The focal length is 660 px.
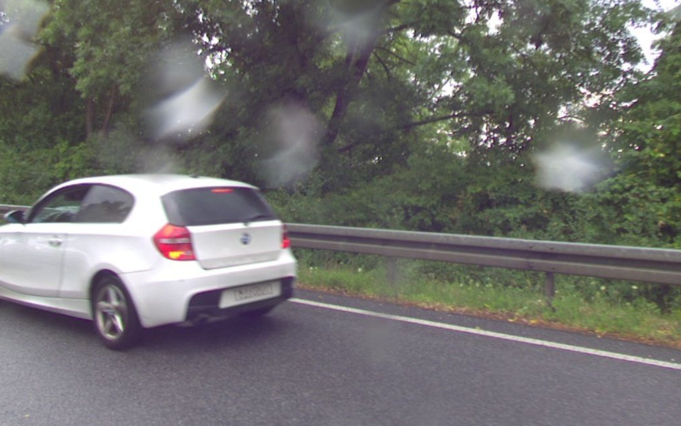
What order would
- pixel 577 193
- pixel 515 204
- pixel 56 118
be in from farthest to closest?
pixel 56 118 → pixel 515 204 → pixel 577 193

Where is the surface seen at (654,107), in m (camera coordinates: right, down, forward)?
(5.01, -1.63, 10.51)

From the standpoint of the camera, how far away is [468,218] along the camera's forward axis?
984 cm

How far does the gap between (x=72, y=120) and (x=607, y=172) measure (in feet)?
56.4

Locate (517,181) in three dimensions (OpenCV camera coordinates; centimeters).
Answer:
(265, -47, 995)

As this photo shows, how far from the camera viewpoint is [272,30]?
40.9 ft

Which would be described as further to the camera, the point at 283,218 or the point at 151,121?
the point at 151,121

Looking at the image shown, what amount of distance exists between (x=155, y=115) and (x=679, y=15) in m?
12.7

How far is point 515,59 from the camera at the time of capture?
9.23m

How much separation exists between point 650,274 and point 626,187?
2848 mm

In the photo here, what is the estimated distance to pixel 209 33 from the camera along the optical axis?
1403cm

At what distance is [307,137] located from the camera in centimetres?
1344

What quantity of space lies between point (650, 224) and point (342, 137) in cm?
693

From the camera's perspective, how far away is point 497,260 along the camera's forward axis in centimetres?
697

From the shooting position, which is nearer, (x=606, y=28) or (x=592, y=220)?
(x=592, y=220)

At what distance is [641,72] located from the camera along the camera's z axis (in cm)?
1024

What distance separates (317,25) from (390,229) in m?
8.89

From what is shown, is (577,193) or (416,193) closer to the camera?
(577,193)

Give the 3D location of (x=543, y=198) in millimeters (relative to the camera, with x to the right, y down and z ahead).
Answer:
(3013, -215, 9854)

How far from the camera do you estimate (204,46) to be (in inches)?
545

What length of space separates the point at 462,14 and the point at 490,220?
10.2ft

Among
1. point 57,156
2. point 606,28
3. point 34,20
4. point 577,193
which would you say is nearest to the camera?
point 577,193

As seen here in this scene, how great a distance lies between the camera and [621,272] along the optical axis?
6.17 meters
